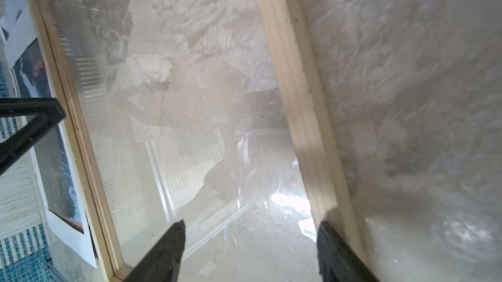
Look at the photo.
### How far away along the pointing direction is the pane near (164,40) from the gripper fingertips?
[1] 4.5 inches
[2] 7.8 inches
1

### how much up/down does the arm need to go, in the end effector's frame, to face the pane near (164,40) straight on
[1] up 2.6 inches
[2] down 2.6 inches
1

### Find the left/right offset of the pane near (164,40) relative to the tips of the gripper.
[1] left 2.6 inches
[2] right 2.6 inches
1

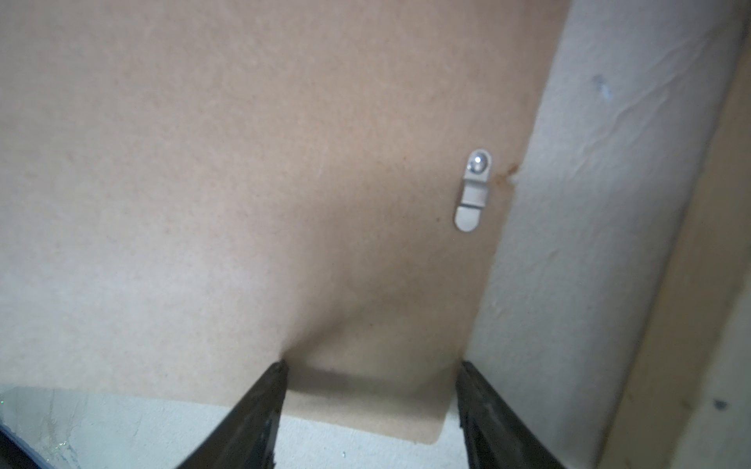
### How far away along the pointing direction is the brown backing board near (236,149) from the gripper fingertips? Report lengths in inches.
0.9 inches.

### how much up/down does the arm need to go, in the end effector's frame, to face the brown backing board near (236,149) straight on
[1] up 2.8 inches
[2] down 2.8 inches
1

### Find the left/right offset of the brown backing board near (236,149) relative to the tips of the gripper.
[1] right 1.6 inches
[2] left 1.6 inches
2

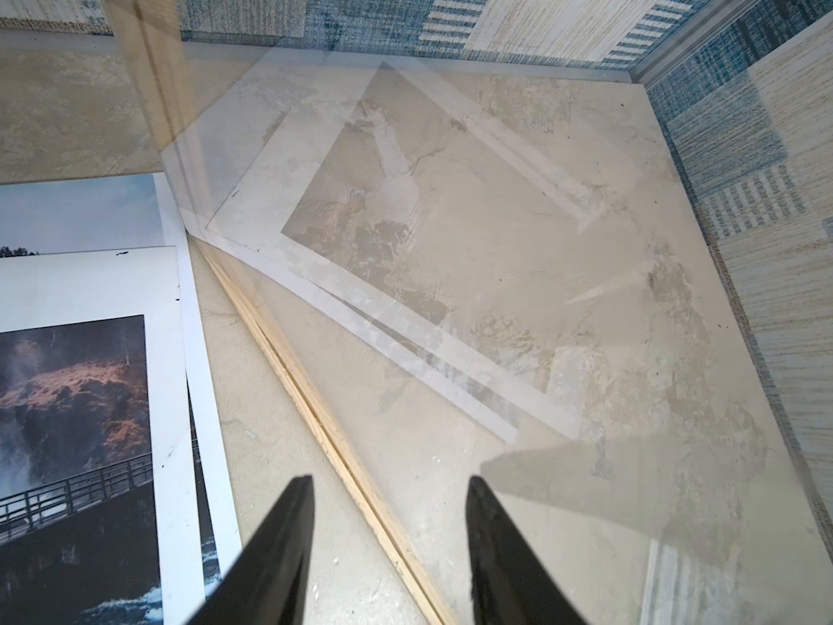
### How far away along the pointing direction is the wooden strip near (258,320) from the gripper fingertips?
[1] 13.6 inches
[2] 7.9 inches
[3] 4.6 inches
2

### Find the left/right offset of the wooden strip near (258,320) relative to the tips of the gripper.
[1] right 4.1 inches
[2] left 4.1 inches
2

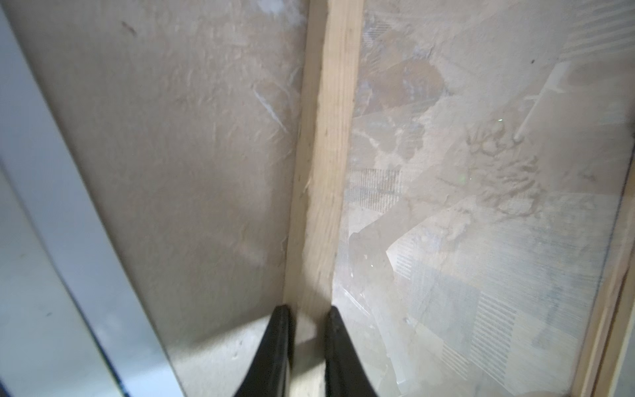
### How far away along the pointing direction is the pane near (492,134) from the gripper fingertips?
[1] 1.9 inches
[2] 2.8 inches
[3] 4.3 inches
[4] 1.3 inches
2

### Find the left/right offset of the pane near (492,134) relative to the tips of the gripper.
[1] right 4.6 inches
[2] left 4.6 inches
1

